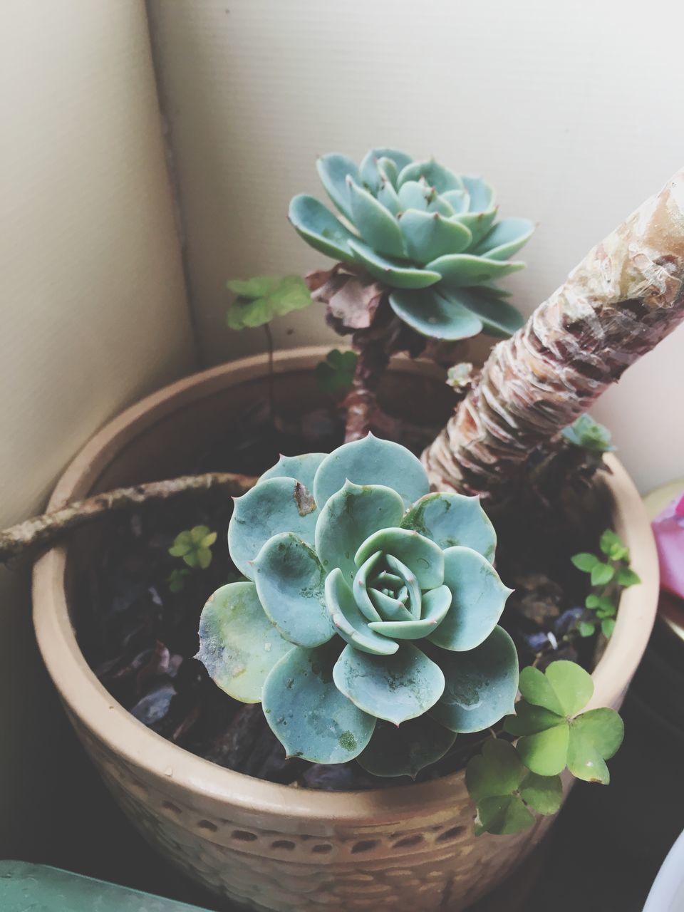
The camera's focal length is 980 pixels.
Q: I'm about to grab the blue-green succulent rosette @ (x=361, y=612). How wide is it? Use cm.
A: Roughly 10.9 centimetres.
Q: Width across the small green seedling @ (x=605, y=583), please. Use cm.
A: Roughly 2.8 centimetres.
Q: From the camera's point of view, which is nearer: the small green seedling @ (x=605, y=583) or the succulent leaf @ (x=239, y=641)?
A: The succulent leaf.
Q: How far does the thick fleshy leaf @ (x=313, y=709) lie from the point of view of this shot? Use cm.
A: Roughly 31.7 centimetres.
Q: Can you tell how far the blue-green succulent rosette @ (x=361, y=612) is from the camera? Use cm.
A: Roughly 31.6 centimetres.
